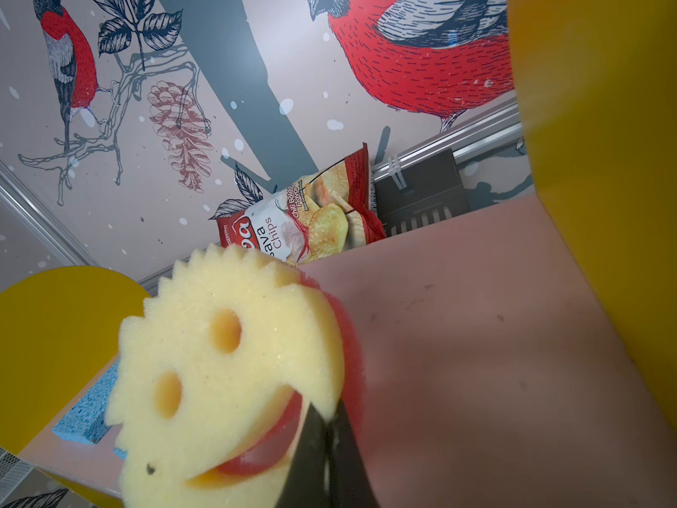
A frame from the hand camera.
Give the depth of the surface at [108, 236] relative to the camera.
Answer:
~24.6 in.
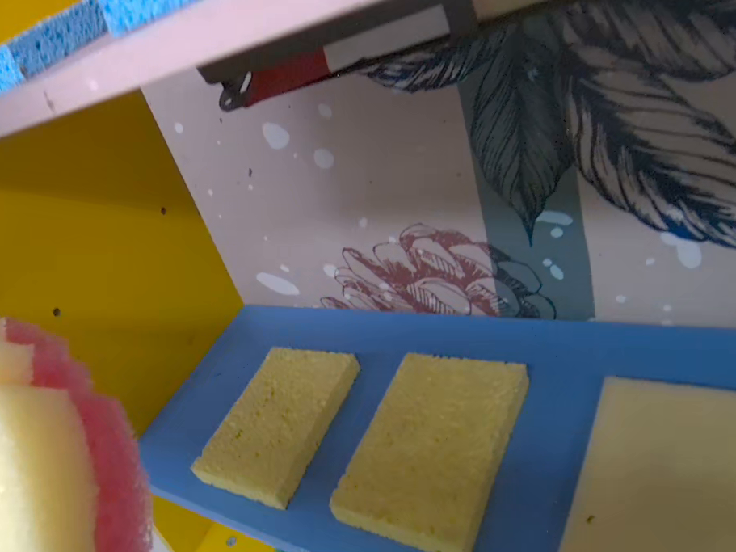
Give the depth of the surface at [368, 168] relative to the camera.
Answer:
~24.0 in.
